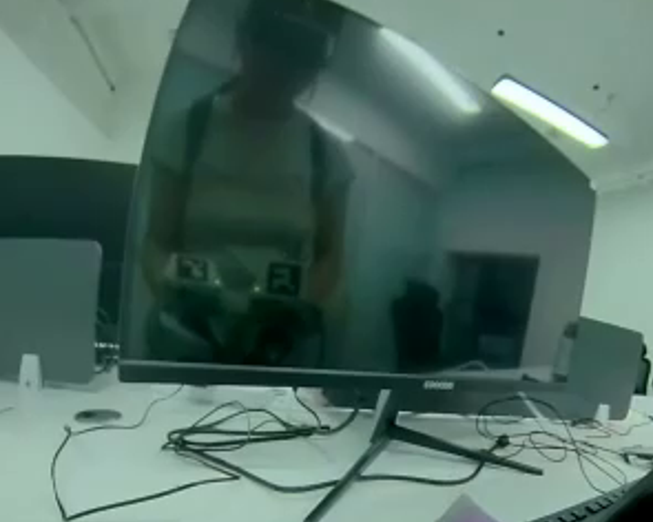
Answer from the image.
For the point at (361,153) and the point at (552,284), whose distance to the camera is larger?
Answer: the point at (552,284)
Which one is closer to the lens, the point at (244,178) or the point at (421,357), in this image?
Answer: the point at (244,178)
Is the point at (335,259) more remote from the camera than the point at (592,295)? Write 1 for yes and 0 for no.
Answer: 0
